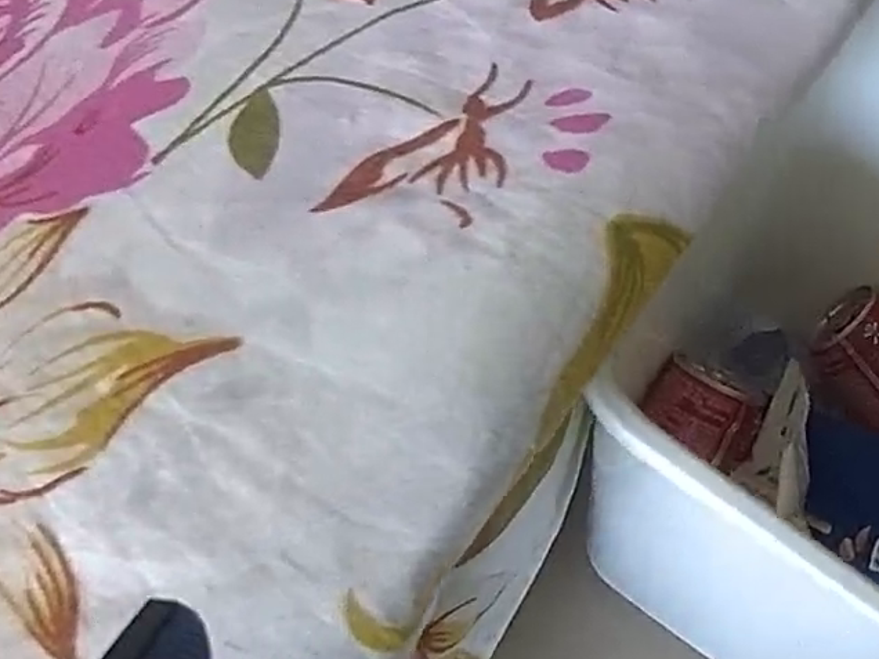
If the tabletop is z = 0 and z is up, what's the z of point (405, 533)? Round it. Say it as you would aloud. zero centimetres
